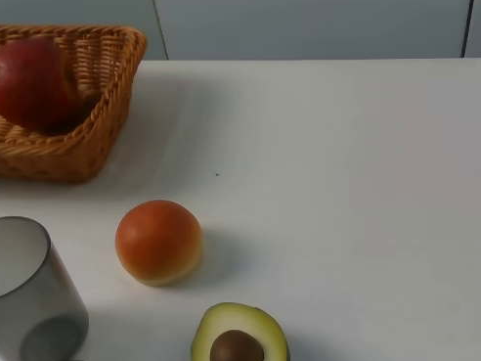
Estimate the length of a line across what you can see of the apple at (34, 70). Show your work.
Physical size: about 8.2 cm
Edge pixels: (34, 37), (34, 130)
Apparent size = 130 - 37 = 93 px
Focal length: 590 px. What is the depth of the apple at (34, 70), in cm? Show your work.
Distance = focal length * physical size / apparent size = 590 * 8.2 / 93 = 52.0 cm
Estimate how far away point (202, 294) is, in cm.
44.7
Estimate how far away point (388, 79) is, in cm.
63.2
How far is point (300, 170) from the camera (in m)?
0.537
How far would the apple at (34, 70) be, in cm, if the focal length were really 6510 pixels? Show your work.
Distance = focal length * physical size / apparent size = 6510 * 8.2 / 93 = 574.0 cm
